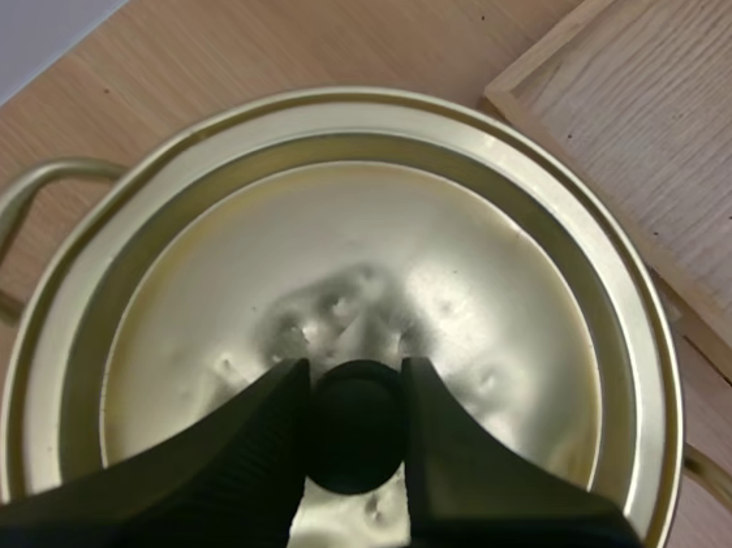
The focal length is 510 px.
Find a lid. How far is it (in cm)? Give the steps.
Position in the image: (332, 225)
Endpoints: (43, 279), (668, 337)
Size in pixels = sqrt((668 - 43)^2 + (337 - 279)^2) = 628 px
Actual size: about 16.9 cm
Distance from the camera = focal length * actual size / size in pixels = 510 * 16.9 / 628 = 13.7 cm
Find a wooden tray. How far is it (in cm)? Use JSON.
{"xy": [675, 85], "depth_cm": 21.7}
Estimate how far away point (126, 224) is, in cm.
13.8
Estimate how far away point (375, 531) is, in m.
0.131
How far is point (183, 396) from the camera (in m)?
0.142
